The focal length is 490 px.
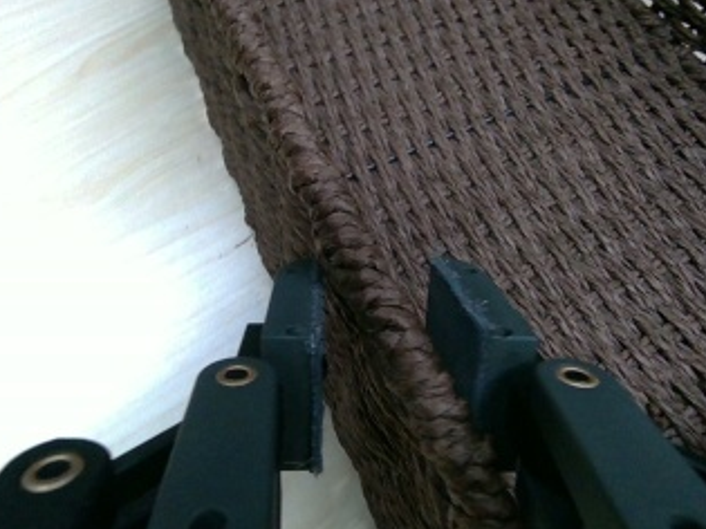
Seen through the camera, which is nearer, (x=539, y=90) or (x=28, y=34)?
(x=539, y=90)

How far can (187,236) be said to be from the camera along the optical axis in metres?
0.220

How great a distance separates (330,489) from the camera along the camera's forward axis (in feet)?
0.589

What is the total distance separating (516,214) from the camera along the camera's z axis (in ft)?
0.709

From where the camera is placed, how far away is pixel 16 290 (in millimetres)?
209

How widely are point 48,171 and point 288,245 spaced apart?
15.9cm

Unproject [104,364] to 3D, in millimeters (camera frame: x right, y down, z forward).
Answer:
(-102, 41, 196)

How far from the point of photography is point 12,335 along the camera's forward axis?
0.201 metres

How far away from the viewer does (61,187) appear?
0.232 m

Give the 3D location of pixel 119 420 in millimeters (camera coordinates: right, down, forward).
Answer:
(-91, 61, 186)

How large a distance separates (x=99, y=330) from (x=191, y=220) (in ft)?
0.204

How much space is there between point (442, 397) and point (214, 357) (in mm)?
138

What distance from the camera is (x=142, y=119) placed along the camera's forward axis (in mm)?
249

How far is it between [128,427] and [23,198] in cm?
12.8

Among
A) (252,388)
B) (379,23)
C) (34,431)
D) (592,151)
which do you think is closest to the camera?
(252,388)

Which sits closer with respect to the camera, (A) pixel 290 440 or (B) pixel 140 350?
(A) pixel 290 440

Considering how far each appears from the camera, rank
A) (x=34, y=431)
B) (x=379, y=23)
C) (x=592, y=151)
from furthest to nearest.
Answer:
(x=379, y=23) → (x=592, y=151) → (x=34, y=431)

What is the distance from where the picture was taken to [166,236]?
220 mm

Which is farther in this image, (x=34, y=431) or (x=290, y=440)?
(x=34, y=431)

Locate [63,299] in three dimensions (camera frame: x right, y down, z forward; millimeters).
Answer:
(-127, 15, 207)

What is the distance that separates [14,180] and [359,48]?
7.34 inches

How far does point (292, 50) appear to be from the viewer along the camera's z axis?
250 mm

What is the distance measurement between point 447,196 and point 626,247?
79mm
